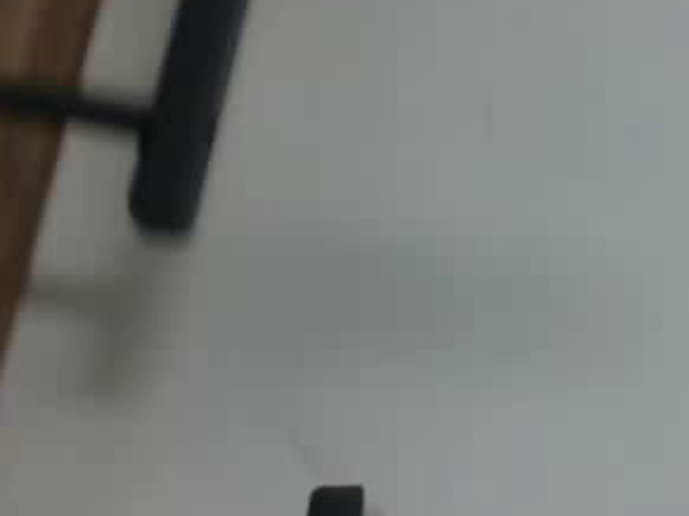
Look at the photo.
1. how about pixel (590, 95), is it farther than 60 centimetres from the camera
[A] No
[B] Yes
[A]
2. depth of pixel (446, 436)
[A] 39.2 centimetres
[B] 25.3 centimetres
[A]
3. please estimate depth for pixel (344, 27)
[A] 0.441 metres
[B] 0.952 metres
[A]
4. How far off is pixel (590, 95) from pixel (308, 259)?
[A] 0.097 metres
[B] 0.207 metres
[A]
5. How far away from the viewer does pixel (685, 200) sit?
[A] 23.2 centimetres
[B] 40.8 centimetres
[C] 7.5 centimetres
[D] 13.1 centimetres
[B]
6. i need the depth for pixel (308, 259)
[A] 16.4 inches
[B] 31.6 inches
[A]
